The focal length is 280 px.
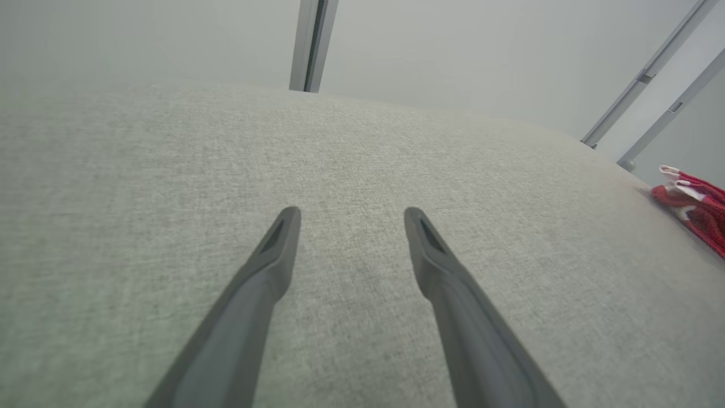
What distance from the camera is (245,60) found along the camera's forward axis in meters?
0.492

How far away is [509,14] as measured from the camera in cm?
59.8

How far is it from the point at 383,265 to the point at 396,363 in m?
0.040

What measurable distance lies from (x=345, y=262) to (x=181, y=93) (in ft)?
0.550

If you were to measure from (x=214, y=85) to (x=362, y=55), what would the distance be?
1.395 ft

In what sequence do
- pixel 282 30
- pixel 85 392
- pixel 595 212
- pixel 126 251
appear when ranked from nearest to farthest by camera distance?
pixel 85 392 < pixel 126 251 < pixel 595 212 < pixel 282 30

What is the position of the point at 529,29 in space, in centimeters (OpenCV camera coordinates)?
(39.3, -39.1, 63.6)

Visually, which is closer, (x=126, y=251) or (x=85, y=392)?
(x=85, y=392)

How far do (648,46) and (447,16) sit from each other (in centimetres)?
73.3

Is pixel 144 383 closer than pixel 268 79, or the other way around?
pixel 144 383

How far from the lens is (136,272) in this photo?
0.094 meters

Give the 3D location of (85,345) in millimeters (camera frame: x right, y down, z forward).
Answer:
(-80, 43, 75)

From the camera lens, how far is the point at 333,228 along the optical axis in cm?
13.3

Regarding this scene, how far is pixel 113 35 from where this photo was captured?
15.78 inches

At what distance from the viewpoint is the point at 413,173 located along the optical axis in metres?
0.189

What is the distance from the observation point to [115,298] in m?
0.086

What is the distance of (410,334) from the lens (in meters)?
0.106

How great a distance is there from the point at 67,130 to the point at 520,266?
24.8cm

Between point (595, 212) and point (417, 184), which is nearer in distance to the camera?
point (417, 184)

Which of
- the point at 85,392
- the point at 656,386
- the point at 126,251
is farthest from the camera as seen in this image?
the point at 656,386

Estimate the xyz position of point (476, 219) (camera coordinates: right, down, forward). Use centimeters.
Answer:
(6.9, 1.5, 17.0)

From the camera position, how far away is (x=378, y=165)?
18.5 centimetres

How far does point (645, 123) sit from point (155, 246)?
4.485 ft
